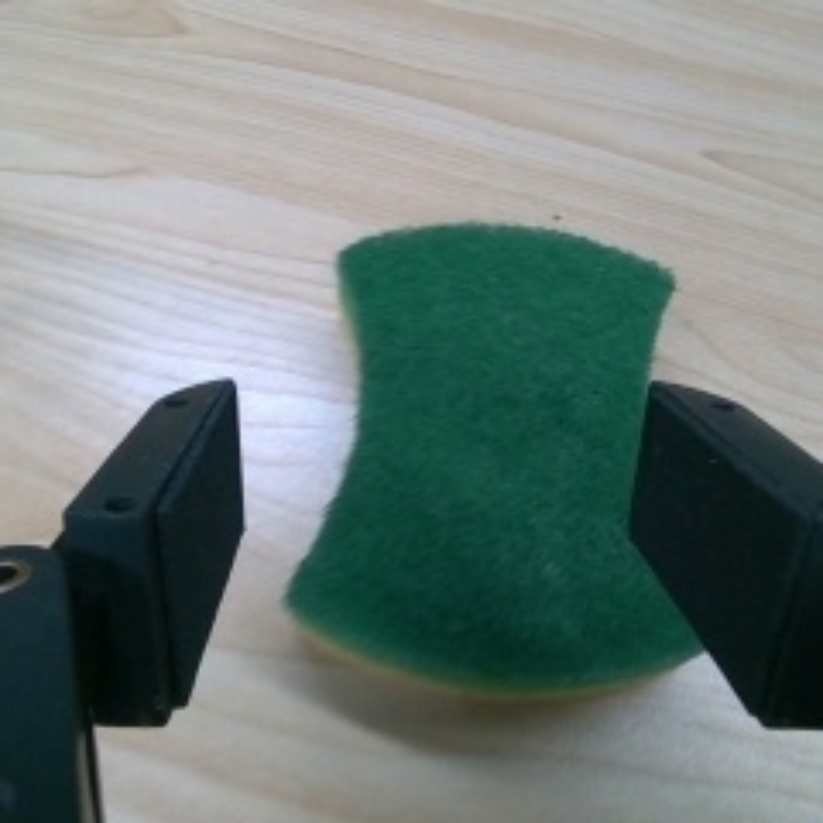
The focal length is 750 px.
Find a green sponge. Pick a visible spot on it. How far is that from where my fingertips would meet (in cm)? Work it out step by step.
Where the fingertips would meet: pixel (438, 454), depth ≈ 11.2 cm
Green sponge: pixel (474, 577), depth ≈ 13.3 cm
Ahead = object depth − fingertip depth = 13.3 − 11.2 = 2.1 cm
Right of the fingertips ≈ 0.8 cm
Down from the fingertips ≈ 2.3 cm
Distance = √(ahead² + right² + down²) = √(2.1² + 0.8² + 2.3²) = 3.2 cm
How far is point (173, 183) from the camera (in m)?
0.216
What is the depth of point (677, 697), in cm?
14.9
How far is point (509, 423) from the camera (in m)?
0.144
